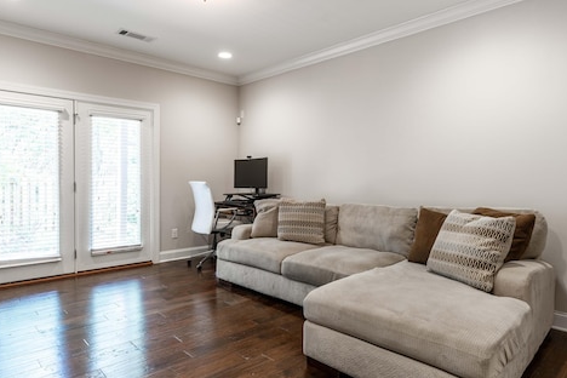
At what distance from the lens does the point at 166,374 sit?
2109 mm

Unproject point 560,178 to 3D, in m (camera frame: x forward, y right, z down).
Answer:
(2.78, 2.12, -0.08)

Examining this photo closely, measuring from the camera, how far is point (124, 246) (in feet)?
15.2

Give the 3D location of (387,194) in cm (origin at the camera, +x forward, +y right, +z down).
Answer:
(392, 112, 6)

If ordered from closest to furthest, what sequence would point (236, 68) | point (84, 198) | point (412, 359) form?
point (412, 359) < point (84, 198) < point (236, 68)

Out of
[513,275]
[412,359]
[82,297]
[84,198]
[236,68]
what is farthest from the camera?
[236,68]

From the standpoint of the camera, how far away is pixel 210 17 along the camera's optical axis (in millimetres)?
3574

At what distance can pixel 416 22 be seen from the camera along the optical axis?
360 cm

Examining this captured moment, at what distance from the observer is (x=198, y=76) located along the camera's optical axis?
5.29 m

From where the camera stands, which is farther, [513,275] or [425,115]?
[425,115]

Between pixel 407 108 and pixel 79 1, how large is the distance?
3.26 metres

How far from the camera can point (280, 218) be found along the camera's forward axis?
13.0ft

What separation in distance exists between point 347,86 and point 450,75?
1.19m

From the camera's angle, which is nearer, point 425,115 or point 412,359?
point 412,359

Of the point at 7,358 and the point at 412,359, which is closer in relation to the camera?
the point at 412,359

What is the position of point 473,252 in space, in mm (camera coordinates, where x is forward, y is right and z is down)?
(2272, 1187, 398)

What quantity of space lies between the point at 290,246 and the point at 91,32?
10.4 feet

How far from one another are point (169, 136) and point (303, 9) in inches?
101

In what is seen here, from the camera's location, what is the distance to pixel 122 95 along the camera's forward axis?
4581mm

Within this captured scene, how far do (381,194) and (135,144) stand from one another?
3.15 meters

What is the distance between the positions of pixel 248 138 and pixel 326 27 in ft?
7.42

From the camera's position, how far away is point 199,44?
4294 millimetres

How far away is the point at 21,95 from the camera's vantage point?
386 centimetres
